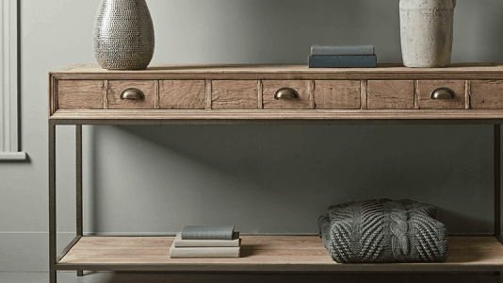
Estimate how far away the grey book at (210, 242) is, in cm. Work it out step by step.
Endpoints: (174, 239), (240, 239)
True size ≈ 23.4 cm
Size in the image = 240 - 174 = 66 px
Focal length ≈ 700 px
Depth = focal length * true size / size in the image = 700 * 23.4 / 66 = 248.2 cm
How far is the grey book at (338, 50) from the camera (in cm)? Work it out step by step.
Endpoints: (310, 50), (374, 50)
True size ≈ 22.3 cm
Size in the image = 374 - 310 = 64 px
Depth = focal length * true size / size in the image = 700 * 22.3 / 64 = 243.9 cm
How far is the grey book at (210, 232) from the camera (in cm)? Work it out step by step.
Endpoints: (181, 232), (234, 233)
True size ≈ 19.0 cm
Size in the image = sqrt((234 - 181)^2 + (233 - 232)^2) = 53 px
Depth = focal length * true size / size in the image = 700 * 19.0 / 53 = 250.9 cm
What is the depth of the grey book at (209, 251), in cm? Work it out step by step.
Endpoints: (169, 251), (240, 251)
True size ≈ 25.1 cm
Size in the image = 240 - 169 = 71 px
Depth = focal length * true size / size in the image = 700 * 25.1 / 71 = 247.5 cm
